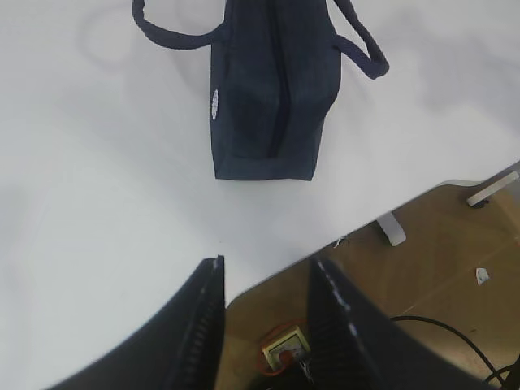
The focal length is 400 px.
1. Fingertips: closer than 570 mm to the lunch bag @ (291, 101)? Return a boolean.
true
